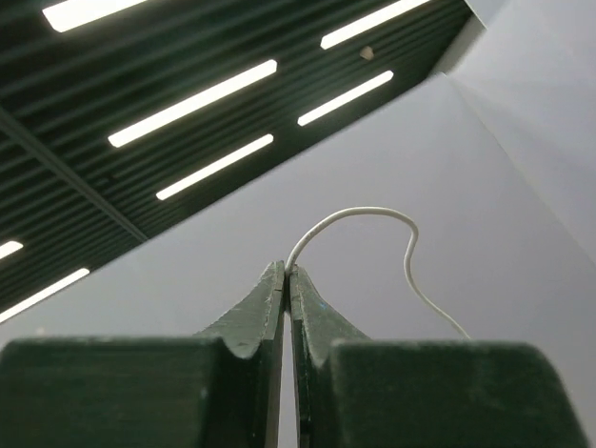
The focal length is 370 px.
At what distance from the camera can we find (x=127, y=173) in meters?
2.514

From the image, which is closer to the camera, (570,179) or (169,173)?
(570,179)

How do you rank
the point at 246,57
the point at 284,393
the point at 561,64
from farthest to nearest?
the point at 246,57 → the point at 561,64 → the point at 284,393

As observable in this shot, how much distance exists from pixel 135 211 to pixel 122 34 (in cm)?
166.5

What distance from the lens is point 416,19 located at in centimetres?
313.2

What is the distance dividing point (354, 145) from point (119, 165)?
2.035m

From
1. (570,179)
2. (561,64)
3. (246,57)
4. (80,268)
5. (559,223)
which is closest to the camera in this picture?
(561,64)

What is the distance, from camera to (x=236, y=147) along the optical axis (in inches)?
124.12

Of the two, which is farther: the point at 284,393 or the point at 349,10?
the point at 349,10

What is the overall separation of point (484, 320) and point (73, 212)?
2.607m

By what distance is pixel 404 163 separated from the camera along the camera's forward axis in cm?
82.6

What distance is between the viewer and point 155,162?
262.5 cm

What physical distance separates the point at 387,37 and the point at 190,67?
1804 millimetres

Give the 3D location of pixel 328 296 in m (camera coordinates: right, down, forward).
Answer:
(0.061, 0.144, 0.738)

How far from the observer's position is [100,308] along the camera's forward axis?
68.2 cm

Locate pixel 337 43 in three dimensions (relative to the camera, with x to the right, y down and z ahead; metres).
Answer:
(0.286, -1.309, 2.713)

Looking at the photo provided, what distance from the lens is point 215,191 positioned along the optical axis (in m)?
3.591

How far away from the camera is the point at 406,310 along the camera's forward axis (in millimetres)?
749

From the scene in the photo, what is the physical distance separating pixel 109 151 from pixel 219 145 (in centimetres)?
92.9

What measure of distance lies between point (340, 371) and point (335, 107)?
3700mm

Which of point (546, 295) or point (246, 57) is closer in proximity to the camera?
point (546, 295)

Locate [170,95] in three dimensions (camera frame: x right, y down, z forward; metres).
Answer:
(-0.742, -0.747, 2.162)

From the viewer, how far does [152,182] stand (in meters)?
2.817
